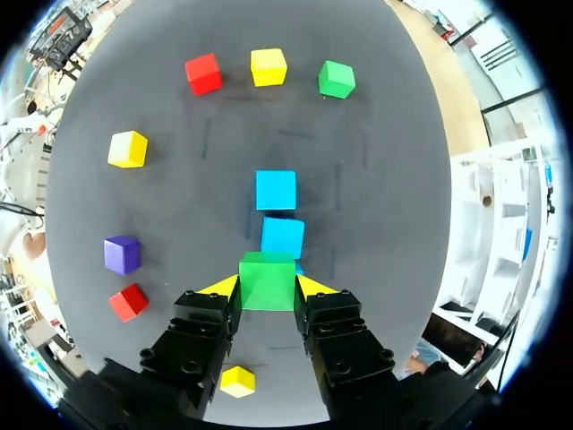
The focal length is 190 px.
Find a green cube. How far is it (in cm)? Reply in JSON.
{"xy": [267, 273], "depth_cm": 9.3}
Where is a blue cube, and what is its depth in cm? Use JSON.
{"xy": [275, 185], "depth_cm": 14.1}
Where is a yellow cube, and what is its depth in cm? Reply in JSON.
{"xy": [269, 66], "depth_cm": 14.1}
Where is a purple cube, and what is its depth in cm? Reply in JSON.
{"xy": [122, 250], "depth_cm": 12.9}
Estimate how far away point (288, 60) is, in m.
0.17
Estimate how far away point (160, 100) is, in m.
0.16
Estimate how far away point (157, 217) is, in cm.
16.1
